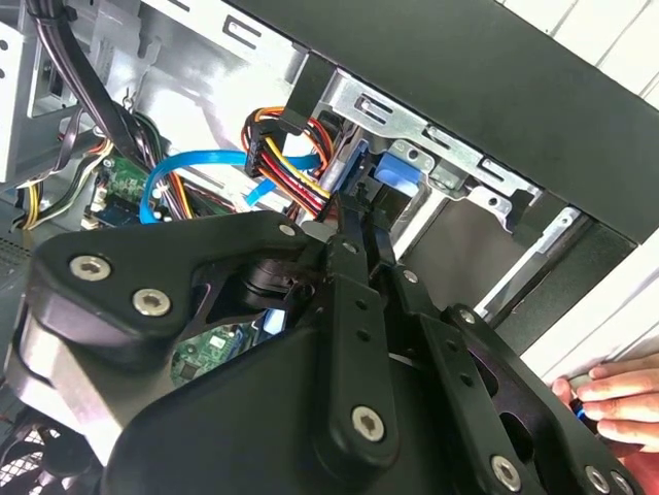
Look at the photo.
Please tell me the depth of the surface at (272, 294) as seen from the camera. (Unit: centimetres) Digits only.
11.7
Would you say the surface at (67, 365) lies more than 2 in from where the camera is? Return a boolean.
True
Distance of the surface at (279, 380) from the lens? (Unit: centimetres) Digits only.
7.5
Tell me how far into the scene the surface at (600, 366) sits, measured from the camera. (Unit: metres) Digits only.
0.389
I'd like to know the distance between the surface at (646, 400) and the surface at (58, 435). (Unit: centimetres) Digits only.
50.0
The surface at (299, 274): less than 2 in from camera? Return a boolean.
False
